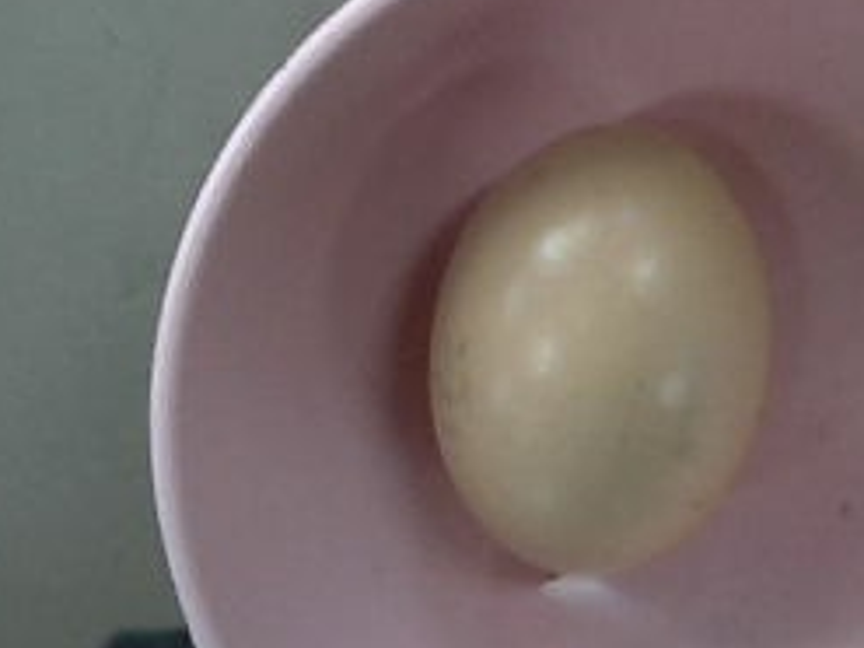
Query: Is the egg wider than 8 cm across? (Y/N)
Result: N
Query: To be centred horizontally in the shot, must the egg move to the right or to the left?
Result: left
